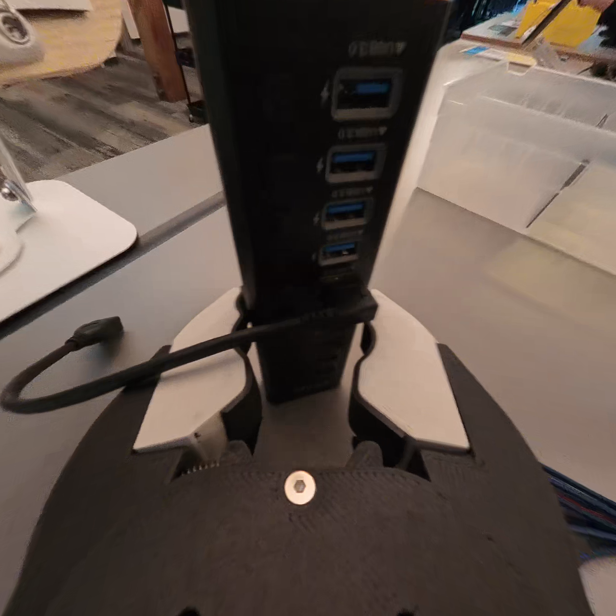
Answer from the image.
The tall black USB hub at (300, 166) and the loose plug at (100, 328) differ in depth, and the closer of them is the tall black USB hub.
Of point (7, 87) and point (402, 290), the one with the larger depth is point (7, 87).
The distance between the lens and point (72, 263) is 21.5 centimeters.
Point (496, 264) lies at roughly 25.9 centimeters from the camera.
